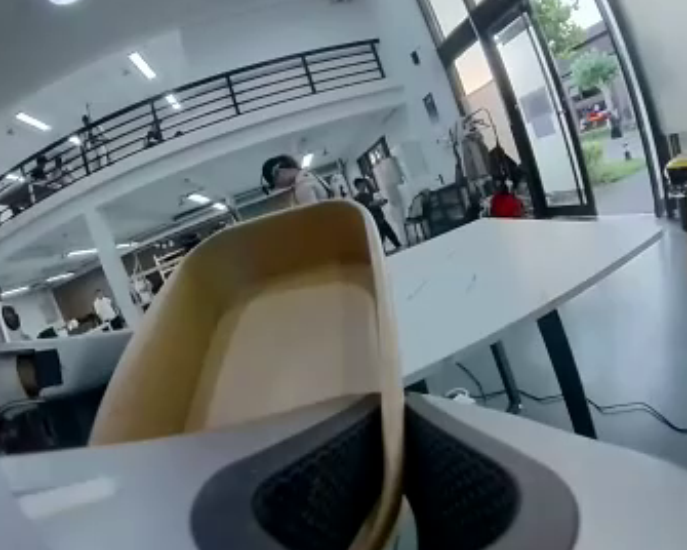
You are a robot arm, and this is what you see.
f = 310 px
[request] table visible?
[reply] Yes.
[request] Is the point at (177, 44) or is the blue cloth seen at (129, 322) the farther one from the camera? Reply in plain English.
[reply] There isn't a blue cloth in this view.
